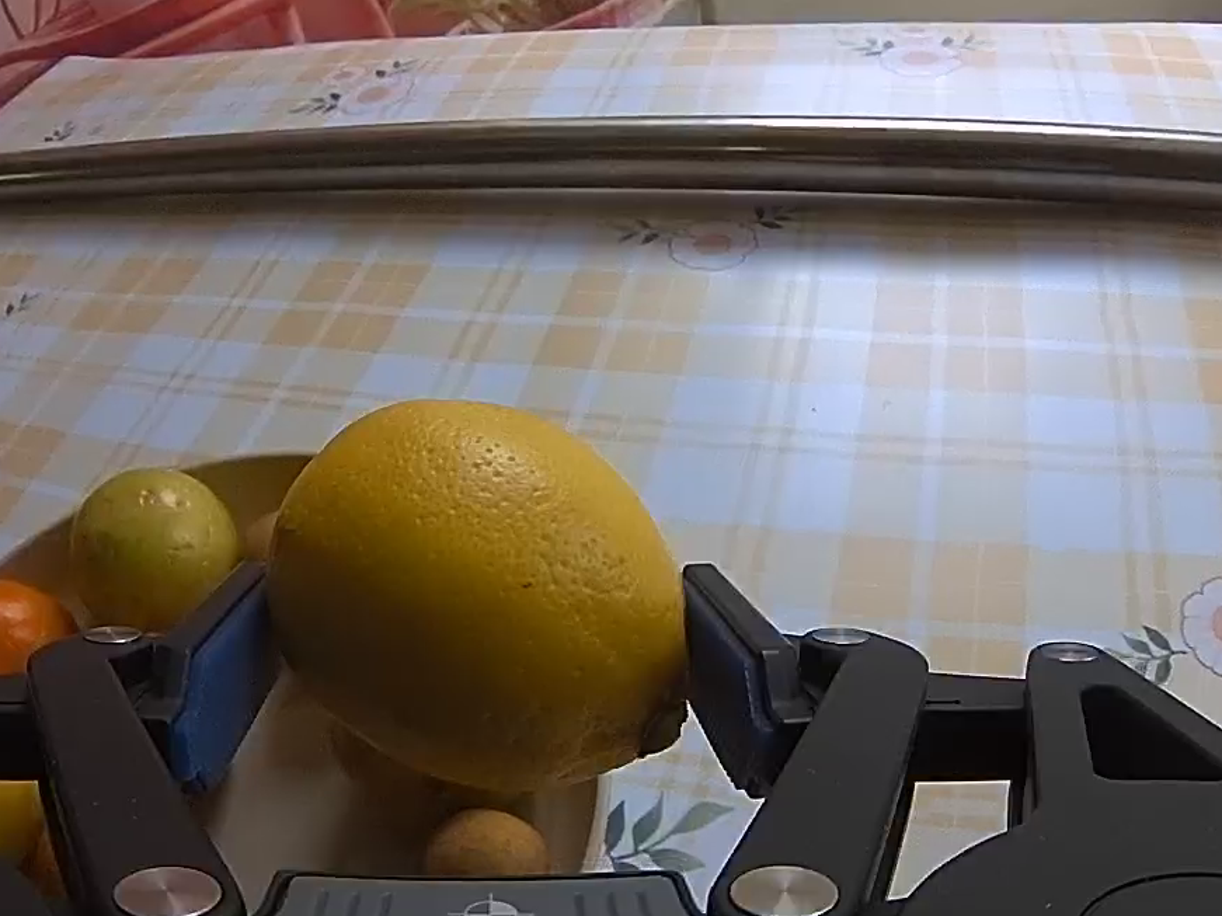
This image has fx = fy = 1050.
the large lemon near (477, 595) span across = 4.7 centimetres
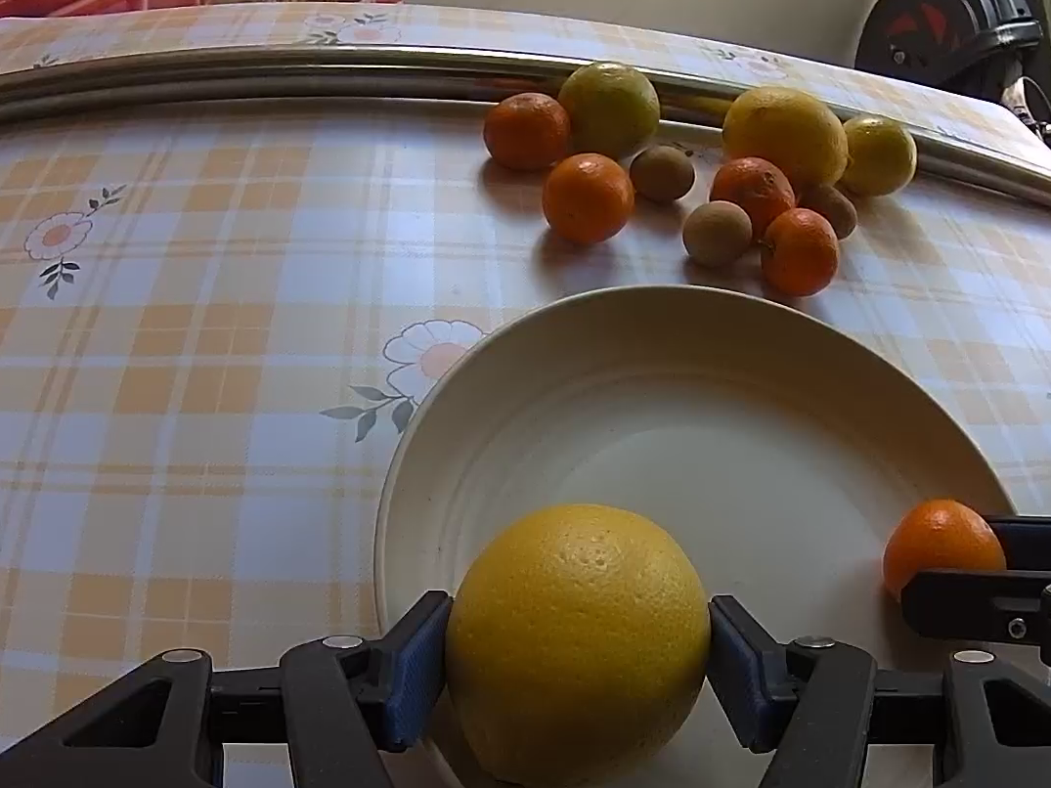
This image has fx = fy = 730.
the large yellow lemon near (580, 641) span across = 4.7 centimetres
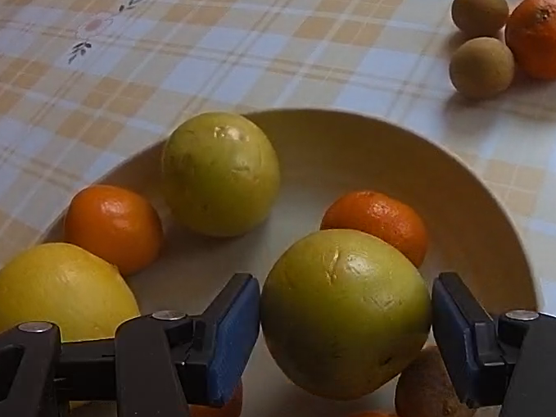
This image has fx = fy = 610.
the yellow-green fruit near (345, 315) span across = 3.8 centimetres
